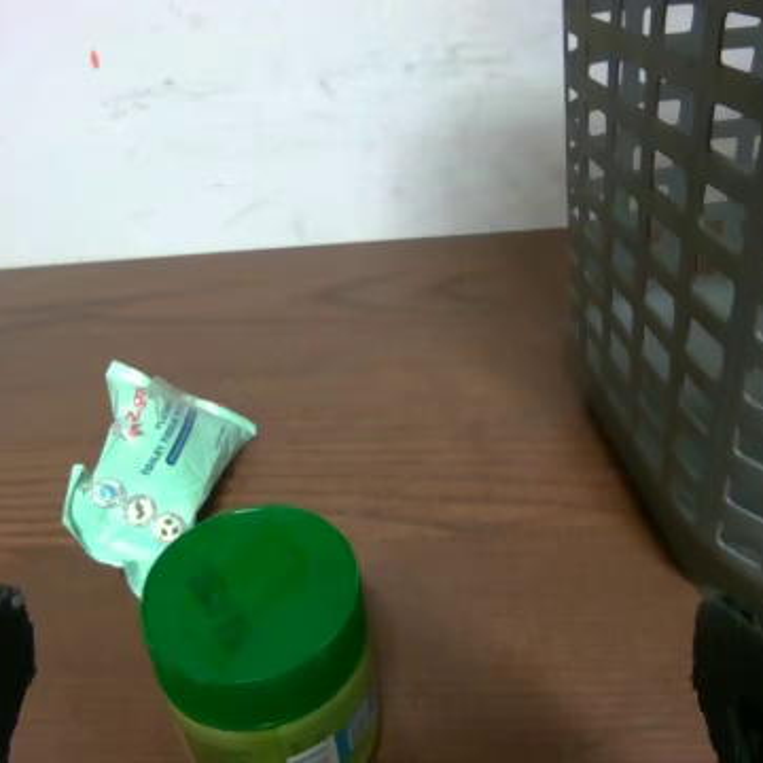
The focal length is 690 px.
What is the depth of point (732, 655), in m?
0.083
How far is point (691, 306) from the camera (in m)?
0.227
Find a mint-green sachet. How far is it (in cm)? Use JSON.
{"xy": [176, 437], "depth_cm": 33.8}
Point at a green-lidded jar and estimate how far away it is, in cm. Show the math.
Location: (253, 596)
Opposite edges: (149, 650), (366, 629)
Size in the image = √((366 − 149)² + (650 − 629)²) = 218 px
True size ≈ 6.2 cm
Distance = focal length × true size ÷ size in the image = 690 × 6.2 ÷ 218 = 19.6 cm
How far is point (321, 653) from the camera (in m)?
0.188
